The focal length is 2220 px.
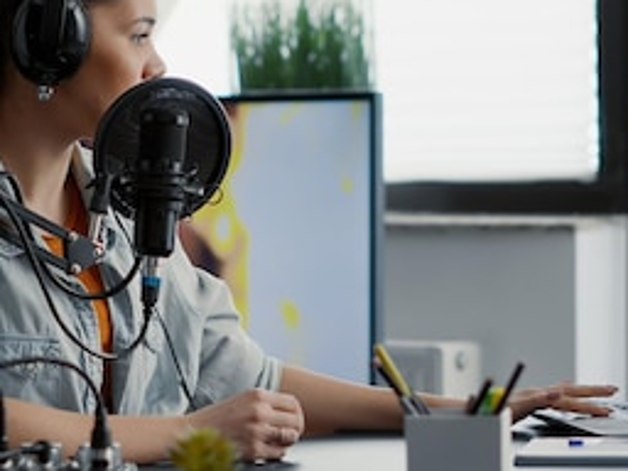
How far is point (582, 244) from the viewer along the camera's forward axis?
142 inches

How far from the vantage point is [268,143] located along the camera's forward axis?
339 centimetres

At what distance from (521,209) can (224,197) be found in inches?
24.2

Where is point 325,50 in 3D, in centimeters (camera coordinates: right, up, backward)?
(2, 30, -357)

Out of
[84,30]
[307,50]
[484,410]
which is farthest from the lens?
[307,50]

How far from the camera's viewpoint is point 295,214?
11.1 feet

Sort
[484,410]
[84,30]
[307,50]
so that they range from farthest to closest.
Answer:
[307,50], [84,30], [484,410]

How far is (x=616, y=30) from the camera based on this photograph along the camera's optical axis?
3708 mm

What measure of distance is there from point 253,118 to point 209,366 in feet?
3.30

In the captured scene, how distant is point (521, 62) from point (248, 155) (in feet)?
2.08

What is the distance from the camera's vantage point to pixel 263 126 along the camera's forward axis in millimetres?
3394

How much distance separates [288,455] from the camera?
219cm

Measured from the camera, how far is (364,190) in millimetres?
3326

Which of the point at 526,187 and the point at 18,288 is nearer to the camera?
the point at 18,288

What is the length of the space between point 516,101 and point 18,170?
1611mm

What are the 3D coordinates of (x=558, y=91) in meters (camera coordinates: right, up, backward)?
(0.41, 0.24, -3.78)

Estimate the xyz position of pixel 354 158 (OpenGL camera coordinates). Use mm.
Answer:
(61, 116, -3339)

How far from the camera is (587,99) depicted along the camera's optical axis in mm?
3751

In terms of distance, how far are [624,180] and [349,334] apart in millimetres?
635

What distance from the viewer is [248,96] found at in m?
3.39

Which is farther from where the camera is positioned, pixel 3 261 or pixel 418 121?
pixel 418 121

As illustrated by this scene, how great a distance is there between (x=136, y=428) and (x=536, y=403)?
472mm
